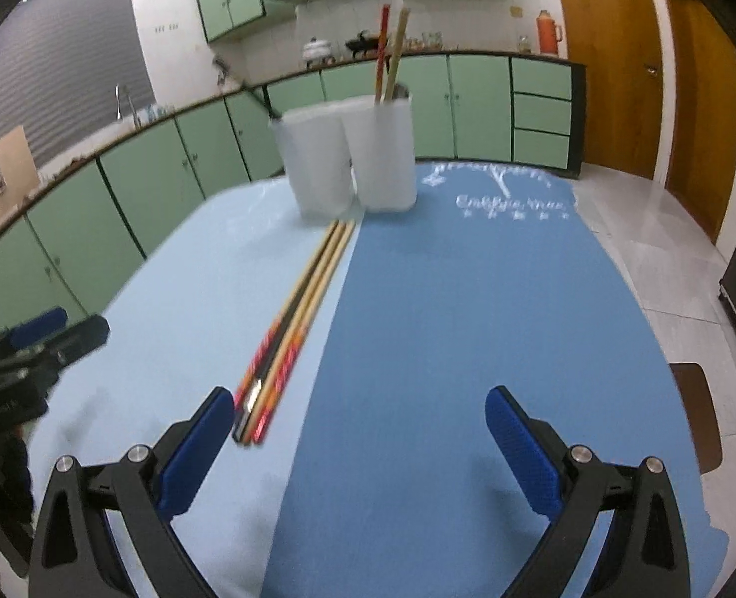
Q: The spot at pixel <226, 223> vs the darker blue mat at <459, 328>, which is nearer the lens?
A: The darker blue mat at <459, 328>.
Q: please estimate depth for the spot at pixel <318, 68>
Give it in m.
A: About 1.579 m.
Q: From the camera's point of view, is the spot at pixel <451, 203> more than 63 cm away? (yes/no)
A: No.
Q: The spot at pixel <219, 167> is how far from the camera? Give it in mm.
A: About 1568 mm.
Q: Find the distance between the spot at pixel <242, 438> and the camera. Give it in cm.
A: About 15.2 cm.
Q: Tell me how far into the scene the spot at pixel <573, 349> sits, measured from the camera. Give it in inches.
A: About 6.5 in.
